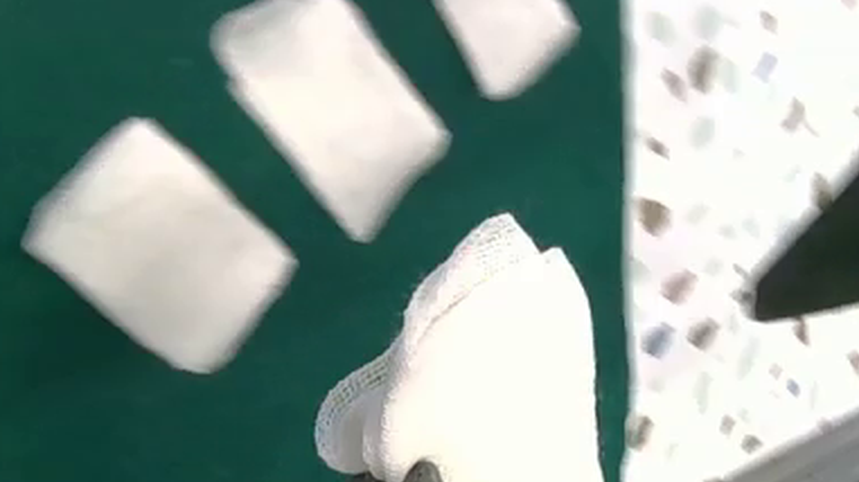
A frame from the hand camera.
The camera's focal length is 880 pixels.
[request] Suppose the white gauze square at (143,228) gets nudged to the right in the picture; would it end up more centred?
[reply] yes
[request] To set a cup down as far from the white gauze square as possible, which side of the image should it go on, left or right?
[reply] right
